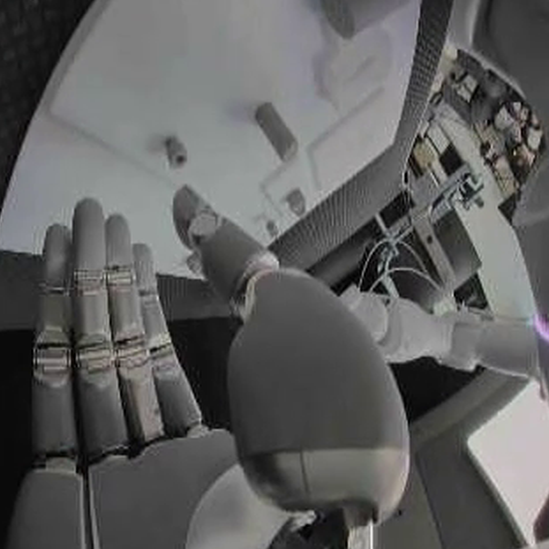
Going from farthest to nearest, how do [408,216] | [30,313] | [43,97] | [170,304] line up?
1. [408,216]
2. [170,304]
3. [30,313]
4. [43,97]

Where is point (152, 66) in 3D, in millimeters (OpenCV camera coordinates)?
(-58, -92, 97)

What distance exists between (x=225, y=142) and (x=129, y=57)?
99 mm

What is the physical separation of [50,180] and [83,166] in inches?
1.00

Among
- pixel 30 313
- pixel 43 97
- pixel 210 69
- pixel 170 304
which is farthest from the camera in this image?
pixel 170 304

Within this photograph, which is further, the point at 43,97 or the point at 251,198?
the point at 251,198

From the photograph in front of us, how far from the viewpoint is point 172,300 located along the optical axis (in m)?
0.390

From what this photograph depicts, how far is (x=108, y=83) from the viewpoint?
8.6 centimetres

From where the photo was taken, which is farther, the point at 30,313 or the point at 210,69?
the point at 30,313

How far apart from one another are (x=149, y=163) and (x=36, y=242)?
0.362 feet

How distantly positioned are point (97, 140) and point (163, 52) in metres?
0.058

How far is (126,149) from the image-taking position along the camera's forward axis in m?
0.123

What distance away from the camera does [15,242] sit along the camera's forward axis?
10.5 centimetres

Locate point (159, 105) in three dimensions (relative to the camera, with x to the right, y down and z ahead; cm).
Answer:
(-6.3, -8.4, 11.7)

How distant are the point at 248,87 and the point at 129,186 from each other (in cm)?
10.6

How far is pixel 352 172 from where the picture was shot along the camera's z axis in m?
0.386

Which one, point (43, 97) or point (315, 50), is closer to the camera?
point (43, 97)

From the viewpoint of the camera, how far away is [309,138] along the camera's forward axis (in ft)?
0.810

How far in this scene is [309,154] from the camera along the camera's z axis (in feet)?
0.887

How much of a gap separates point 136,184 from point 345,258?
1.583 metres

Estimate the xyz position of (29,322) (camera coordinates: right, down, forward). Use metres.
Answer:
(-0.289, 0.043, 0.175)

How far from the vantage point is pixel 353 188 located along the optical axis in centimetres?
46.1

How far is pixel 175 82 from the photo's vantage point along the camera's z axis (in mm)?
114
